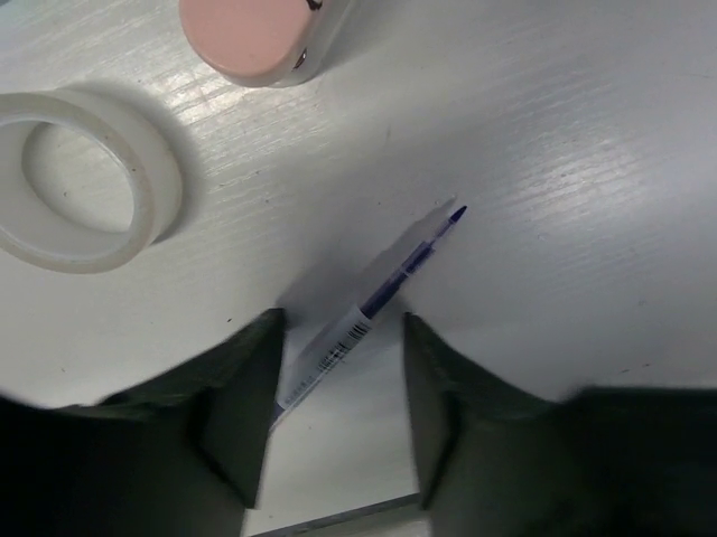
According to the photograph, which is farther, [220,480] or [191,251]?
[191,251]

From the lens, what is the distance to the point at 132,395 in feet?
0.249

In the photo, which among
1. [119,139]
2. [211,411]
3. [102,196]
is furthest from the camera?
[102,196]

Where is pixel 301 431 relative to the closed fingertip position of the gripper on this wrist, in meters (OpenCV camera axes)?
(-0.016, 0.046, 0.024)

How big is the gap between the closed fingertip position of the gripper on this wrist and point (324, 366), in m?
0.021

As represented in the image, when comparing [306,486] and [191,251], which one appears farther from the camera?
[306,486]

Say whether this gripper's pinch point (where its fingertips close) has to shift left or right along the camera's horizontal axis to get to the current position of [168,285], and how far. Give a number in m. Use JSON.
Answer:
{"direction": "left", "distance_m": 0.057}

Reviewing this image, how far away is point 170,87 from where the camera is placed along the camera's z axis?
0.120 m

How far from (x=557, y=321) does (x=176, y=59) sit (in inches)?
5.65

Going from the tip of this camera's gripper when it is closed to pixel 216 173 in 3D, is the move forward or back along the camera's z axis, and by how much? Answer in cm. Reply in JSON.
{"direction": "back", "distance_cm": 1.9}

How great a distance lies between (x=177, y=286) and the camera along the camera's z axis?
146mm

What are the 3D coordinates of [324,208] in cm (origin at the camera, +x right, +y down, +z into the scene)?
(-1.0, -2.0, 13.5)

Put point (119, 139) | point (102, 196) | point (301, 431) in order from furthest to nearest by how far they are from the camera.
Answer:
point (301, 431)
point (102, 196)
point (119, 139)

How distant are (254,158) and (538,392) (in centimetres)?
13.1

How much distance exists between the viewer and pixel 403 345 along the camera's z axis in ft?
0.468

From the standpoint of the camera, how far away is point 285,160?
129 mm

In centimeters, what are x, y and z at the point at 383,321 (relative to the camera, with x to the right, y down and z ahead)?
(0.9, 1.7, 15.1)

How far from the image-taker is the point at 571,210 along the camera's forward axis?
135mm

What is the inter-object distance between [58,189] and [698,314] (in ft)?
0.700

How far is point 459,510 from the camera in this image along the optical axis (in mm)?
72

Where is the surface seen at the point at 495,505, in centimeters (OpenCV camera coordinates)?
(1.8, 3.0, 5.7)

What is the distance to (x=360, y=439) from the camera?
0.573 feet

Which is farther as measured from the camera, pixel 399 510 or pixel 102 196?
pixel 399 510

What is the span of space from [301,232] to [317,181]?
1.7 cm

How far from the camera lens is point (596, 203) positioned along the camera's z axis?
13.4 cm
